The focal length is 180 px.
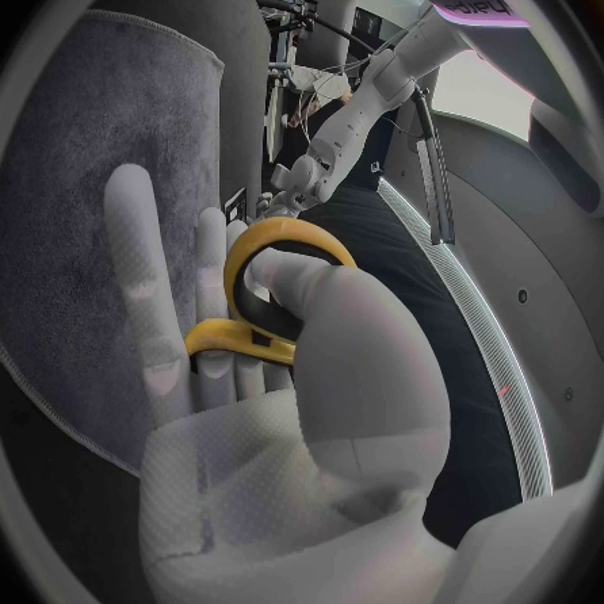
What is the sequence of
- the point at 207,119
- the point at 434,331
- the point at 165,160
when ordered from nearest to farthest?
the point at 165,160 < the point at 207,119 < the point at 434,331

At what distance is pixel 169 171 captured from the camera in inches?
5.42

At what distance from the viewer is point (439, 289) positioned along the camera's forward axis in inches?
53.48

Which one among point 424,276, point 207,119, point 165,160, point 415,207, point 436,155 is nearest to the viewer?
point 165,160

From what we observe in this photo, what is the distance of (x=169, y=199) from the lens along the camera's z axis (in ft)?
0.487

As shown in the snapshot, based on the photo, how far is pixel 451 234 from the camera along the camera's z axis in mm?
553

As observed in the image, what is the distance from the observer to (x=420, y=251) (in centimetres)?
164.3

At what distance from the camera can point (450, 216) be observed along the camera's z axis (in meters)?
0.535

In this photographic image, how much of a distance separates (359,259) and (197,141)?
4.324ft

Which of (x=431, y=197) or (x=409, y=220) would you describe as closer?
(x=431, y=197)

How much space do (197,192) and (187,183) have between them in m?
0.028

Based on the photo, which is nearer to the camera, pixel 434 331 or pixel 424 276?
pixel 434 331

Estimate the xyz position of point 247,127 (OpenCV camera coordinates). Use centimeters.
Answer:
(-13.3, -34.4, 35.9)

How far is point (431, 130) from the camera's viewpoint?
481mm

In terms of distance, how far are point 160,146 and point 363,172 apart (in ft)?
9.098

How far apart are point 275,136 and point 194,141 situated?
148.0 cm

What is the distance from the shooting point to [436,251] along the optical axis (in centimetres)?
146.0

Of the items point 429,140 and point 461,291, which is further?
point 461,291

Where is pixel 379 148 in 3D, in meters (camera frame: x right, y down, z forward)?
(1.108, -1.733, 2.095)

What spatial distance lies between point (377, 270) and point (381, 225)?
0.674 metres

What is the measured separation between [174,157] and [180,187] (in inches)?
1.17

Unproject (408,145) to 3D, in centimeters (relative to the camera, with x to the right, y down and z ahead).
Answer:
(129.0, -150.5, 167.6)

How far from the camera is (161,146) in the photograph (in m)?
0.116
